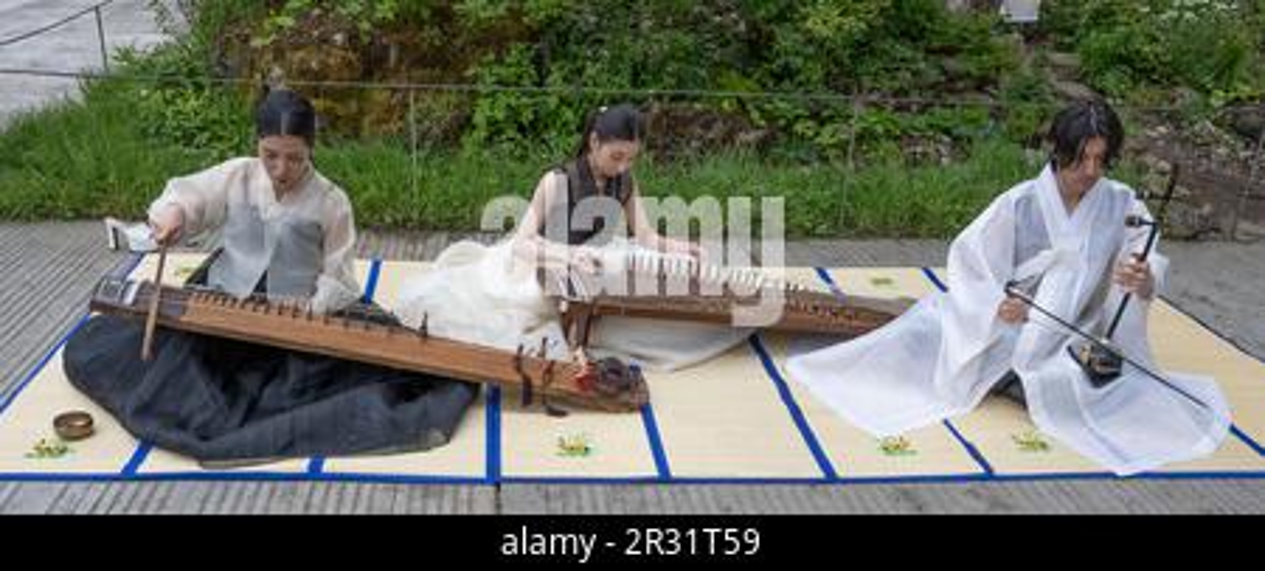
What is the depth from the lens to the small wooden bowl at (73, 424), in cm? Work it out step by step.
Opposite edges: (52, 425), (95, 425)
Actual span parallel to the image plane ≈ 12.0 cm
Span in pixels = 95 - 52 = 43 px
Focal length ≈ 1220 px
Depth = focal length * actual span / span in pixels = 1220 * 12.0 / 43 = 340.5 cm
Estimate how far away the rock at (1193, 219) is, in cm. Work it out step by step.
Opposite edges: (1162, 219), (1217, 220)
Actual span parallel to the image plane ≈ 27.6 cm
Span in pixels = sqrt((1217 - 1162)^2 + (220 - 219)^2) = 55 px
Depth = focal length * actual span / span in pixels = 1220 * 27.6 / 55 = 612.2 cm
